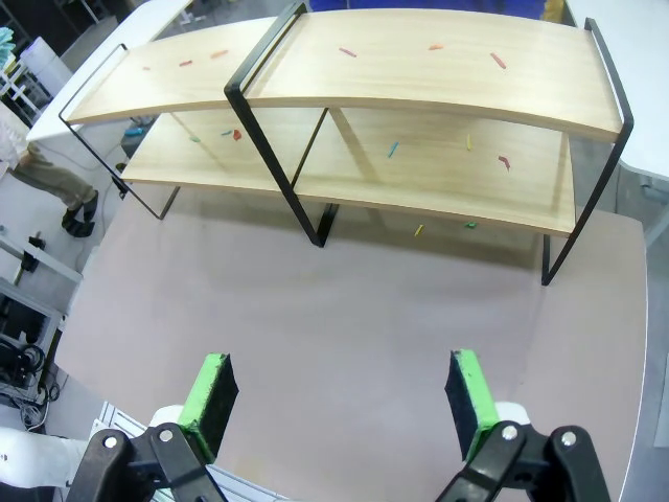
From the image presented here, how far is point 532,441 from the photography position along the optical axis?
81mm

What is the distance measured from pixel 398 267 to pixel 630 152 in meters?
0.571

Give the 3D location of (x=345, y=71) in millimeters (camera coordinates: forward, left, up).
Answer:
(367, -11, 197)

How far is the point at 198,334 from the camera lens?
2.170ft

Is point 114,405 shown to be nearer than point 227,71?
No

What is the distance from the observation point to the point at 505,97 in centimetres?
30.4

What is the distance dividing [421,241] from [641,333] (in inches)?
16.55

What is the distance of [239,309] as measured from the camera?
26.12 inches

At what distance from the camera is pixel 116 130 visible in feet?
7.927

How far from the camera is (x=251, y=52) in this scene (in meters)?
0.402

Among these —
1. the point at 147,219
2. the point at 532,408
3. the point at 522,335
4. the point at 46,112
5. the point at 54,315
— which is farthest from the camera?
the point at 54,315

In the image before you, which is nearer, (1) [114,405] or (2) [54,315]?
(1) [114,405]

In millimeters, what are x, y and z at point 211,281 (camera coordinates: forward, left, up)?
(704, 238, -46)

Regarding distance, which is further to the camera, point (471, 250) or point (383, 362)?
point (471, 250)

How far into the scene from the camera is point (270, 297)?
2.163 ft

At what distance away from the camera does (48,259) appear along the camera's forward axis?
1.712 m

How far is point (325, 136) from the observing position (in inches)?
22.94

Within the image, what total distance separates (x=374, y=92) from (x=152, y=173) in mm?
502

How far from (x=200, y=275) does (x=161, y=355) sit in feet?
0.577

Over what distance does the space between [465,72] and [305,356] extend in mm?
469

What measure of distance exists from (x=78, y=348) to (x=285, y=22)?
79.8 cm

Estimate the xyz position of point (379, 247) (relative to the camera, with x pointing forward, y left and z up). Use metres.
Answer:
(0.650, -0.078, 0.019)

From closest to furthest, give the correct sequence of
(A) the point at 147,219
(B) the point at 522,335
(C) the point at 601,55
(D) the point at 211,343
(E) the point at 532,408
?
(C) the point at 601,55, (E) the point at 532,408, (B) the point at 522,335, (D) the point at 211,343, (A) the point at 147,219
